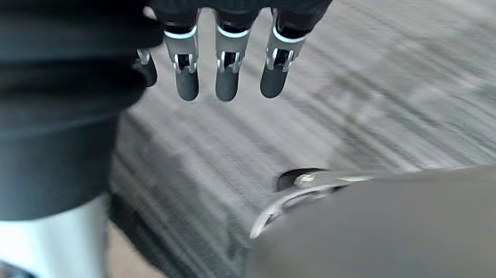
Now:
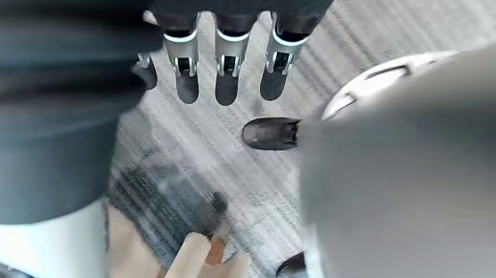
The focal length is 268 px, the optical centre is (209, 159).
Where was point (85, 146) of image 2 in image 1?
on the gripper
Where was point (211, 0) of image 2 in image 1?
on the gripper
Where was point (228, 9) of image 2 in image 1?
on the gripper
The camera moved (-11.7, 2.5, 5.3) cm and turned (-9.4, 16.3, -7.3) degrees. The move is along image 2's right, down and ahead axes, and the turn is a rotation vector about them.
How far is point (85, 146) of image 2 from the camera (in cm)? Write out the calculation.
In image 1: it moves with the camera, so can't triangulate
Depth by eye ≈ 5.7 cm
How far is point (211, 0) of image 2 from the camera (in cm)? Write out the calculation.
In image 1: it moves with the camera, so can't triangulate
Depth by eye ≈ 6.9 cm
